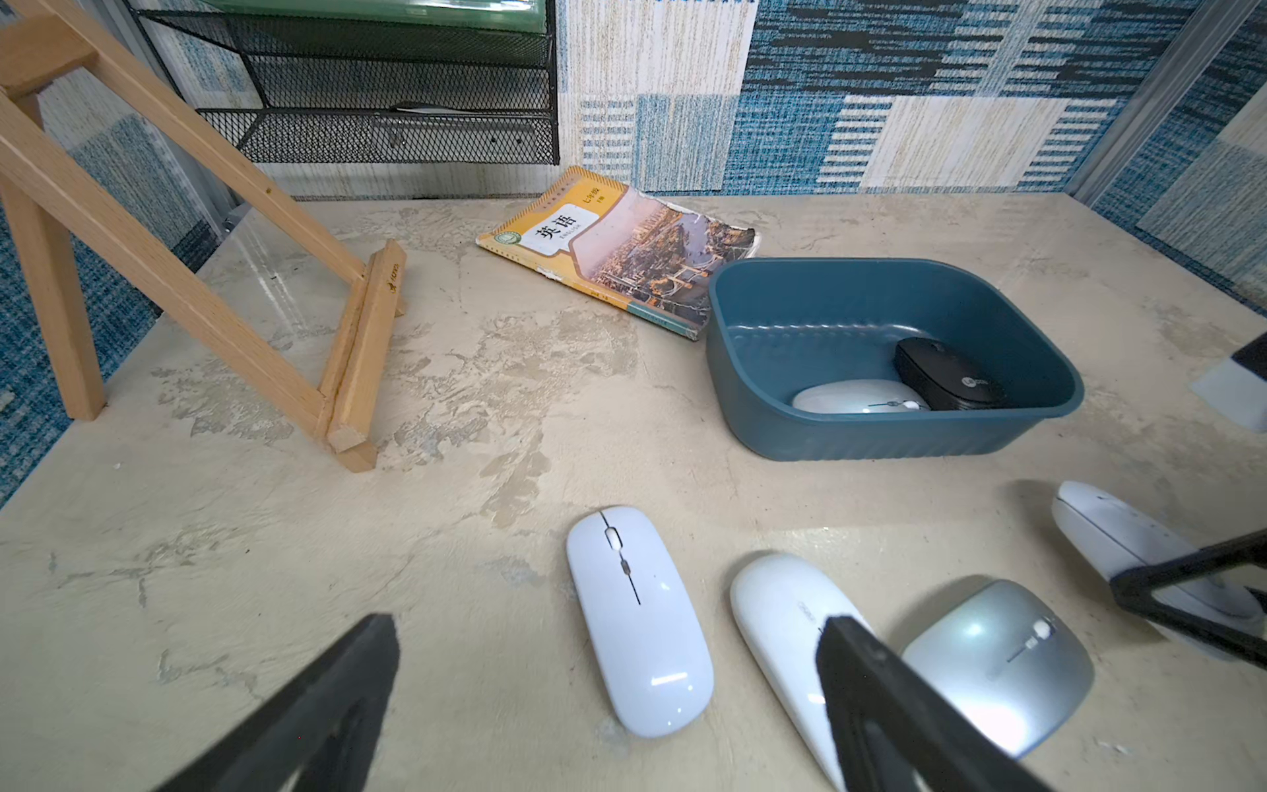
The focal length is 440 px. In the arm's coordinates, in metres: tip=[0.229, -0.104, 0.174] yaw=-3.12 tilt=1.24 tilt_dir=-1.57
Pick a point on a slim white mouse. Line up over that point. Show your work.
Slim white mouse: pixel (637, 616)
Where the gripper would land: (593, 748)
Offset right in the picture ≈ 0.020 m
Offset up in the picture ≈ 0.047 m
Picture right, in the arm's axes = (cos(yaw), sin(yaw)) = (cos(-3.12), sin(-3.12)) = (-1.000, -0.022)
Picture up, in the arm's axes = (-sin(yaw), cos(yaw)) = (0.022, -1.000)
Move = offset right * picture right + offset up * picture up = 0.020 * (-1.000, -0.022) + 0.047 * (0.022, -1.000) = (-0.019, -0.047) m
Goal = tip + move = (0.229, -0.104) + (-0.019, -0.047) = (0.210, -0.151) m
Distance to move = sqrt((-0.019)^2 + (-0.047)^2) = 0.051 m
Already lined up (within 0.02 m)? 0.051 >= 0.02, so no
